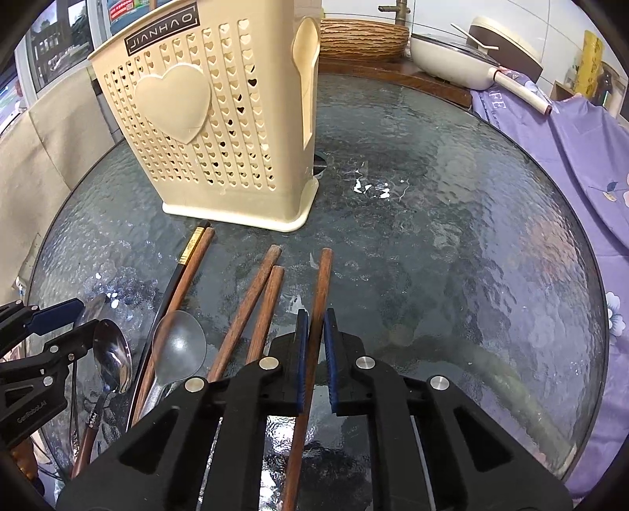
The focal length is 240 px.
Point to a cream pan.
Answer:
(451, 59)

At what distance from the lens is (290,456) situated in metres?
0.087

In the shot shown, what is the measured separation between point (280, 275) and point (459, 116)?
41.8cm

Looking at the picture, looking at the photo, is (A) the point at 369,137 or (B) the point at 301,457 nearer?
(B) the point at 301,457

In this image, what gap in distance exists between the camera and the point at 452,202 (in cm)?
18.8

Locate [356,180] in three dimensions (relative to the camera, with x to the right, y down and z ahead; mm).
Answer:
(37, -63, 201)

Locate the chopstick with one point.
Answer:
(320, 291)

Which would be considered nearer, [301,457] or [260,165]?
[301,457]

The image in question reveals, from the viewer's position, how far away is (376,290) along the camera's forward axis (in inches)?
5.60

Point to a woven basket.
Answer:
(362,37)

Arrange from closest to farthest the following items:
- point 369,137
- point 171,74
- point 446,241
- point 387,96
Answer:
point 171,74 → point 446,241 → point 369,137 → point 387,96

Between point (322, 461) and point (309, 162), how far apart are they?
0.606 feet

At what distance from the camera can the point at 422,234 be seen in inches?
6.57

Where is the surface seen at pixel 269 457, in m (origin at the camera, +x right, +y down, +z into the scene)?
(-0.022, 0.102, 0.088)

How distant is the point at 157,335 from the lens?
0.392ft

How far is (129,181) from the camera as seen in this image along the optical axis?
226 mm

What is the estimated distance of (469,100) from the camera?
1.469 ft

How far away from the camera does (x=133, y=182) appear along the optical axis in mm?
223

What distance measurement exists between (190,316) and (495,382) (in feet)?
0.631

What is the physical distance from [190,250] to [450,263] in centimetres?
18.3
